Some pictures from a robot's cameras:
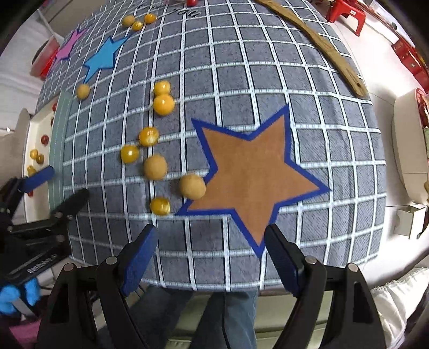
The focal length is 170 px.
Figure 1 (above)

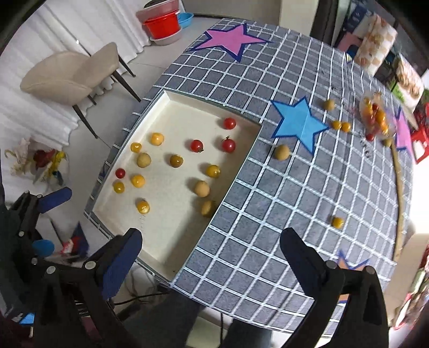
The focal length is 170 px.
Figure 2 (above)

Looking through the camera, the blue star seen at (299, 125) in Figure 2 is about 266 mm away.
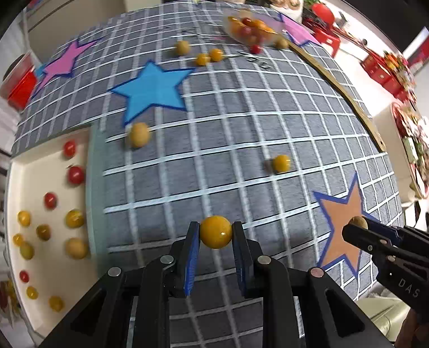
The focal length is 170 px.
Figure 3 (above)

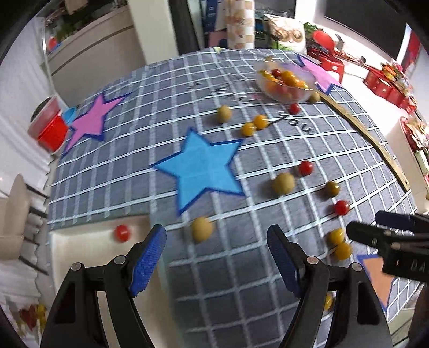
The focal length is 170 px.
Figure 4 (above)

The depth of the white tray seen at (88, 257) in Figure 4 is 166 mm.
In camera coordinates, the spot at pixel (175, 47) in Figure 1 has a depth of 167 mm.
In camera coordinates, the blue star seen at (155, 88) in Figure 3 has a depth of 209 mm.
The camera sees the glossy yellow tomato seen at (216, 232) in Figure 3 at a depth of 108 mm.
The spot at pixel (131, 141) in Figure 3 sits 169 mm from the camera.
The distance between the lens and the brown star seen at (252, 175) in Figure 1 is 158 mm.
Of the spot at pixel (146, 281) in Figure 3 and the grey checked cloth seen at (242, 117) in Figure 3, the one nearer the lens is the spot at pixel (146, 281) in Figure 3.
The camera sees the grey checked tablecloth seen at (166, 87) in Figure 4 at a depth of 311 mm.
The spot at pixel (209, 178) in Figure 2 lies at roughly 269 mm from the camera.
